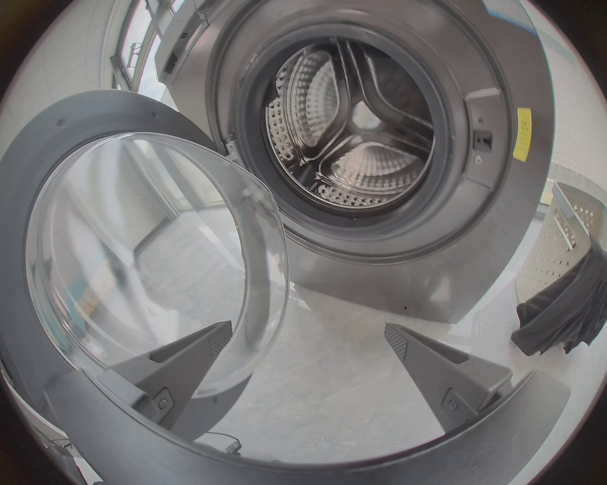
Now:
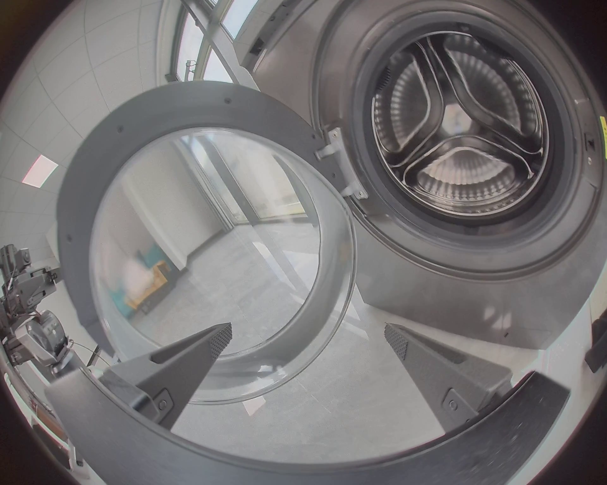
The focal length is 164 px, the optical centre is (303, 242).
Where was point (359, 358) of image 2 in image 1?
[289, 328]
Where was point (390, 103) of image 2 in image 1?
[304, 102]
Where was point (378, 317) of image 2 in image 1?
[304, 292]
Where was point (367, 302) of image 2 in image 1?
[292, 280]
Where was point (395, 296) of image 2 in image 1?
[310, 273]
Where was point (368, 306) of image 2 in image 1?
[293, 284]
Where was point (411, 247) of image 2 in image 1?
[304, 234]
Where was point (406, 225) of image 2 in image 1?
[294, 218]
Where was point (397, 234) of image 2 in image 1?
[292, 225]
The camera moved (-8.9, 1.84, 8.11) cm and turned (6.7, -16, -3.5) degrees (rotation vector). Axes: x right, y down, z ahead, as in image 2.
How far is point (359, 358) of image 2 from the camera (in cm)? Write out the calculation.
In image 1: (289, 328)
Lens distortion: too large to triangulate
Estimated depth ≈ 39.9 cm
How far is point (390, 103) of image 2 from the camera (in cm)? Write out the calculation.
In image 1: (304, 102)
Lens distortion: too large to triangulate
Estimated depth ≈ 33.5 cm
